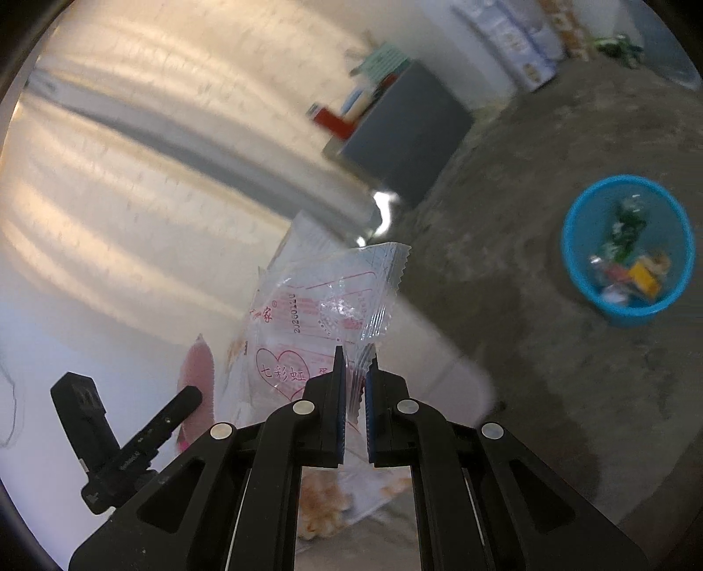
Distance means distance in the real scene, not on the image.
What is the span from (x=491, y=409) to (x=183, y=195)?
4.250 feet

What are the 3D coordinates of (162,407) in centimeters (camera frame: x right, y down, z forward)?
(-114.4, 68.9, 114.3)

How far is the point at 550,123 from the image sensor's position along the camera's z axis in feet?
2.067

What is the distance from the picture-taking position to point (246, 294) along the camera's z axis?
116.5 centimetres

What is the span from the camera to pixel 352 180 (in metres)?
1.163

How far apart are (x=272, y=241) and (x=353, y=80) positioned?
2.638 ft

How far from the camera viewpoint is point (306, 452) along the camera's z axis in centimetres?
6.6

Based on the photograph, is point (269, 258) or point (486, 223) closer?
point (486, 223)

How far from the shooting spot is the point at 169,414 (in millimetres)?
154

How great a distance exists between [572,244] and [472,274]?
38.3cm

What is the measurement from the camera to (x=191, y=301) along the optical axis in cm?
110.6

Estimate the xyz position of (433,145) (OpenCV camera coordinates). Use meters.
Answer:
(0.300, -0.584, 0.963)

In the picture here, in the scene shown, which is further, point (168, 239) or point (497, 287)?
point (168, 239)

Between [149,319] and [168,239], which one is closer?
[168,239]

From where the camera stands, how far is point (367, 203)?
119.8cm

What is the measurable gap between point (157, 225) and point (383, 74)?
1130 mm

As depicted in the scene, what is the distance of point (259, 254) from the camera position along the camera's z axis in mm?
1122
